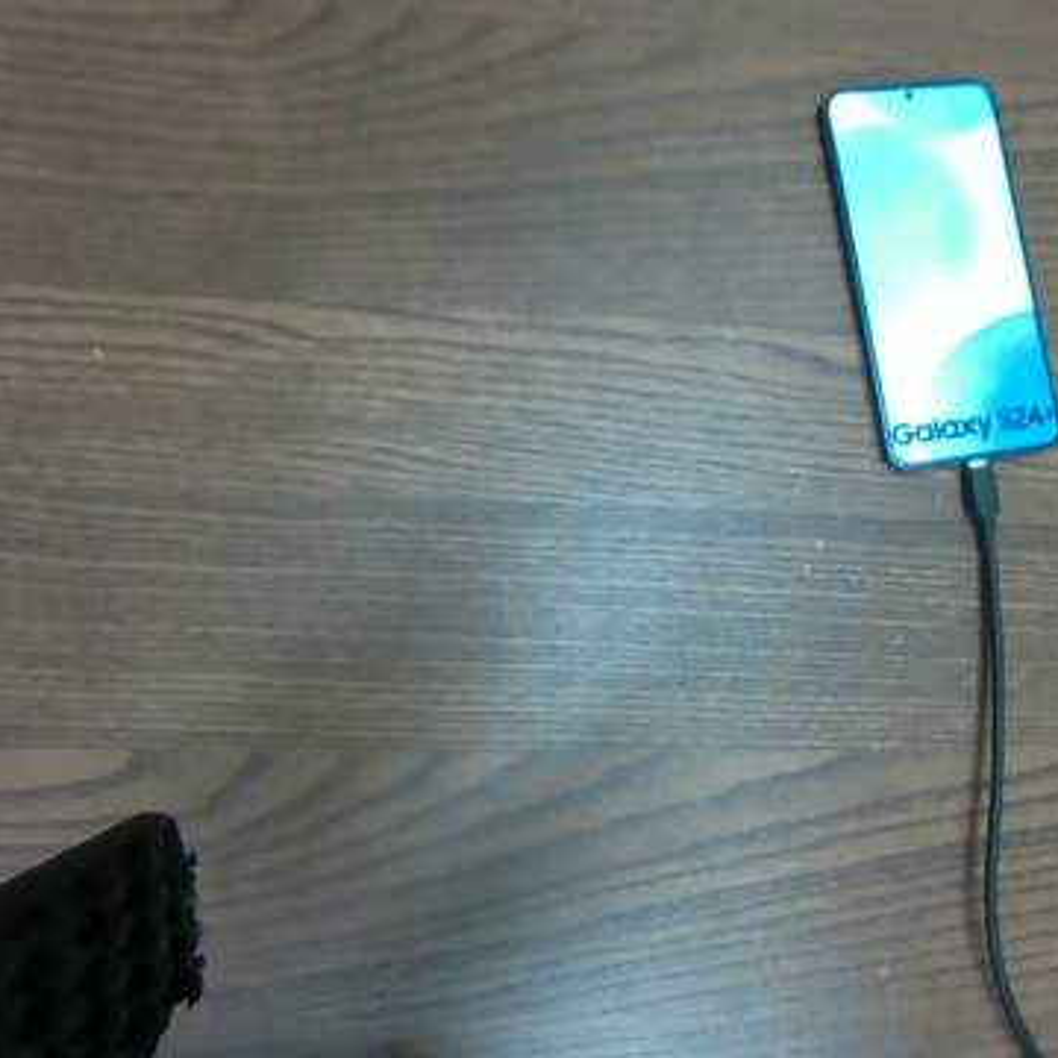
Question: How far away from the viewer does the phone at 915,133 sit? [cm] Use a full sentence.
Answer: The phone at 915,133 is at a depth of 39.0 centimeters.

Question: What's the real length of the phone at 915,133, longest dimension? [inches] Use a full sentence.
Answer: A ruler laid along the phone at 915,133 would read about 6.2 inches.

